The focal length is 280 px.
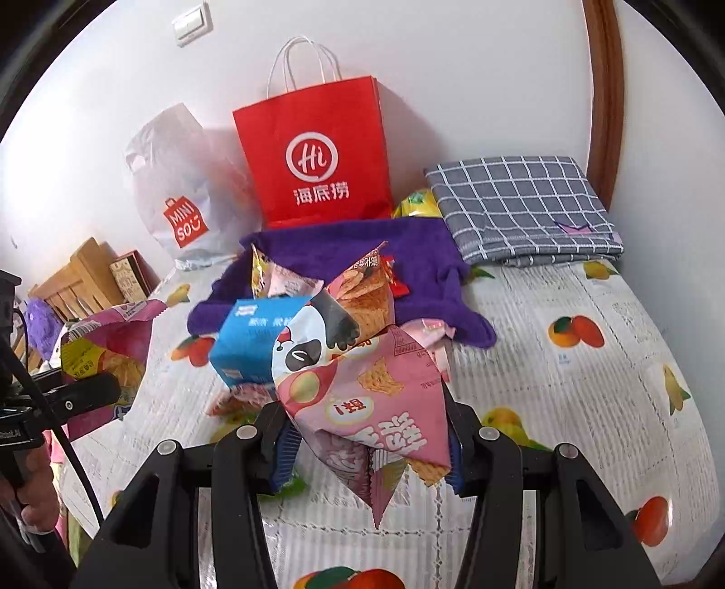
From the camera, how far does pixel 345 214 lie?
45.2 cm

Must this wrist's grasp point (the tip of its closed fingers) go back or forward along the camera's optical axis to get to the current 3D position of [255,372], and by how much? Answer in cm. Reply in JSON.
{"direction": "forward", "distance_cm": 10.9}

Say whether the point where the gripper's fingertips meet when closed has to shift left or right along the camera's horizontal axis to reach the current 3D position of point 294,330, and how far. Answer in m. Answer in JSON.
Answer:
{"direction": "left", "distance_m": 0.027}

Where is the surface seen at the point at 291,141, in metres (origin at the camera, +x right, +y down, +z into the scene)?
(-0.120, -0.258, 0.365)

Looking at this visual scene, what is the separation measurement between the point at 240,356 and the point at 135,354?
10.4cm

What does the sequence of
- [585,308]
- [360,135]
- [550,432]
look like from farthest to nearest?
[360,135]
[585,308]
[550,432]

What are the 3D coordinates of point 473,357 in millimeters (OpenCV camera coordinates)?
(105, 50, 264)

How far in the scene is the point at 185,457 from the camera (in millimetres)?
64

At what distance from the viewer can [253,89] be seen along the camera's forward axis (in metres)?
0.37

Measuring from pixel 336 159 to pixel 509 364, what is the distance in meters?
0.37

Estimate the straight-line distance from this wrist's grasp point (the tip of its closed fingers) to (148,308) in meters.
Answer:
0.17

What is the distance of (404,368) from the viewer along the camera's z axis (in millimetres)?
91

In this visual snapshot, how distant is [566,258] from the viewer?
346 millimetres

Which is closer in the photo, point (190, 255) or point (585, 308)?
point (585, 308)

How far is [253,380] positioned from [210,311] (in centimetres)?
14.7

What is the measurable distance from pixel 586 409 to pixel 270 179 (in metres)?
0.53

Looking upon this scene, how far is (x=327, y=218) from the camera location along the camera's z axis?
46.0 cm

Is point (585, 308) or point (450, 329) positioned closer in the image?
point (450, 329)

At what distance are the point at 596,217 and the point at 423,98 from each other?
38.5 cm

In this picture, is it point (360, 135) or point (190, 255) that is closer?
point (360, 135)

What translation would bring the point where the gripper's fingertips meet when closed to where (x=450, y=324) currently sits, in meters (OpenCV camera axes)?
(0.081, -0.020, 0.142)

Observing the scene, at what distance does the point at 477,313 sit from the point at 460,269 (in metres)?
0.06

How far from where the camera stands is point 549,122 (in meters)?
0.37

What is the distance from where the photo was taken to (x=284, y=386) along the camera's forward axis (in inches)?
3.44

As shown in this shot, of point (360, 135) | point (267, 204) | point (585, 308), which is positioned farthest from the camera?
point (267, 204)

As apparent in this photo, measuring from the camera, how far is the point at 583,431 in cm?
17.8

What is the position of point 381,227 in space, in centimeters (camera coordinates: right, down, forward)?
(2.1, -13.0, 44.0)
